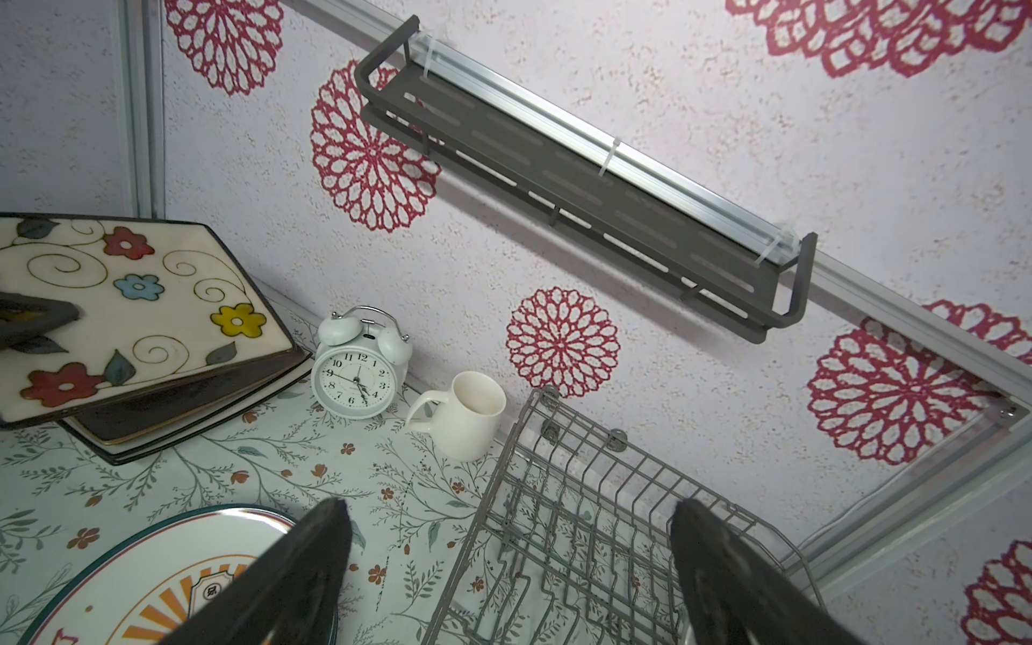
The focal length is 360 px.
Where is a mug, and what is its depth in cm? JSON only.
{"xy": [464, 422], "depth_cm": 47.3}
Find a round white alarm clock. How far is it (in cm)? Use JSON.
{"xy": [360, 370], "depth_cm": 45.5}
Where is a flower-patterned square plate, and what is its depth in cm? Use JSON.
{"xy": [177, 319], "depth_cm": 37.9}
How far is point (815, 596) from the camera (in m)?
0.50
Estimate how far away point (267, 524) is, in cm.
33.2
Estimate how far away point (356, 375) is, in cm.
45.7
